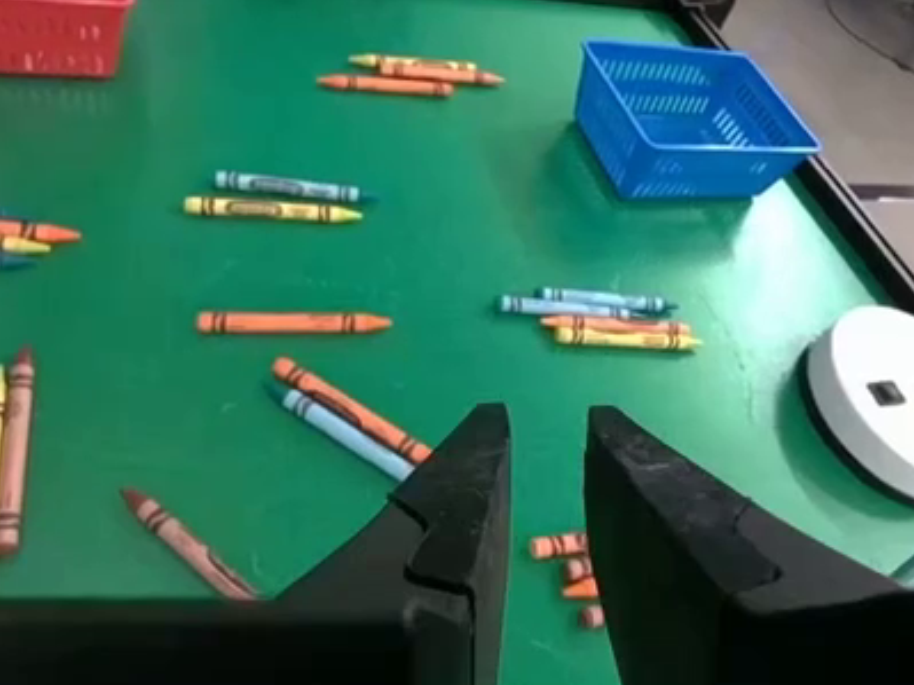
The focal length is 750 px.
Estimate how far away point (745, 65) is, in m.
0.565
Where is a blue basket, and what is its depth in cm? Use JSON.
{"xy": [665, 156], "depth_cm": 46.8}
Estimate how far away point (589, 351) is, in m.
0.412
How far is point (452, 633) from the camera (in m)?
0.037
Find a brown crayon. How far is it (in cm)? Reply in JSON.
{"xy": [156, 518], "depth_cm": 28.5}
